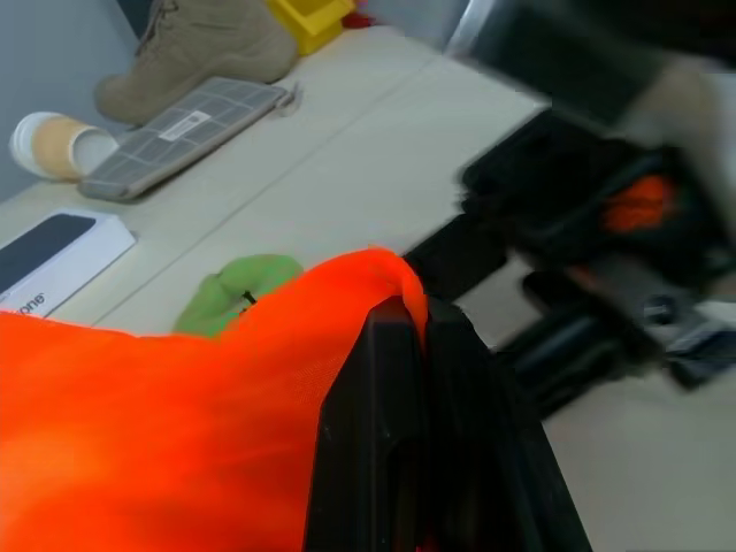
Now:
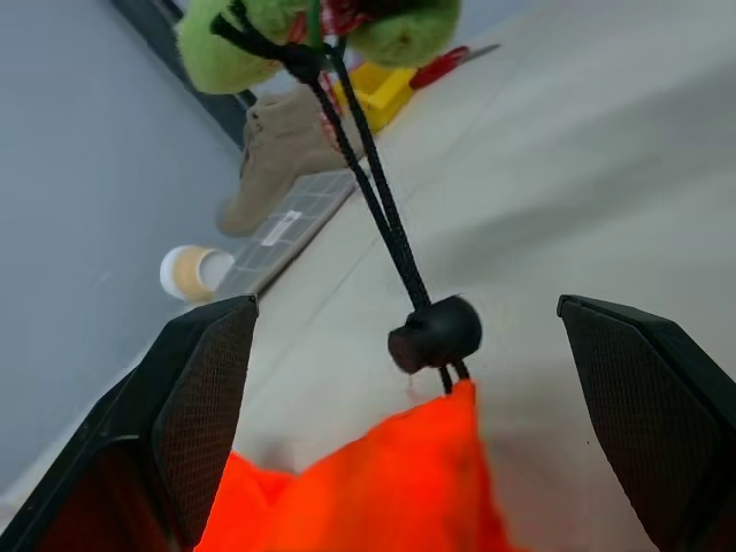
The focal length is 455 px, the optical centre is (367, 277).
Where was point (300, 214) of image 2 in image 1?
[209, 117]
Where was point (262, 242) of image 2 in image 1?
[160, 134]
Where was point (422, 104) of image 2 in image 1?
[351, 45]
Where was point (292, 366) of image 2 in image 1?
[197, 267]
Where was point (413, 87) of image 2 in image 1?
[344, 26]
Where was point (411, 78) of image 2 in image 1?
[344, 15]
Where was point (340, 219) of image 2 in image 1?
[255, 134]
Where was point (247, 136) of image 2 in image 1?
[156, 10]
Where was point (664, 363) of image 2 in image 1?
on the gripper
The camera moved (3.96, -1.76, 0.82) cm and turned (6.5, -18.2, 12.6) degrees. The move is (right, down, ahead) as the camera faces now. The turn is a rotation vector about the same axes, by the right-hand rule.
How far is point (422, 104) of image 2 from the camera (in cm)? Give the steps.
Match in image 1: (351, 45)
Lens distortion: small
Corrected for the turn = (351, 45) rotated by (-6.5, 18.2, -12.6) degrees = (451, 95)
Disparity in x = 451 - 422 = 29 px
Pixels from centre = 451 - 367 = 84 px
Depth = (focal length * move right - pixels from centre * move ahead) / disparity = (455 * 3.96 - 84 * 0.82) / 29 = (1801.8 - 68.88) / 29 = 1732.92 / 29 = 59.8 cm
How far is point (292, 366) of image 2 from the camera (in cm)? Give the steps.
Match in image 1: (197, 267)
Lens distortion: small
Corrected for the turn = (197, 267) rotated by (-6.5, 18.2, -12.6) degrees = (355, 338)
Disparity in x = 355 - 292 = 63 px
Pixels from centre = 355 - 367 = -12 px
Depth = (focal length * move right - pixels from centre * move ahead) / disparity = (455 * 3.96 - (-12) * 0.82) / 63 = (1801.8 - (-9.84)) / 63 = 1811.64 / 63 = 28.8 cm
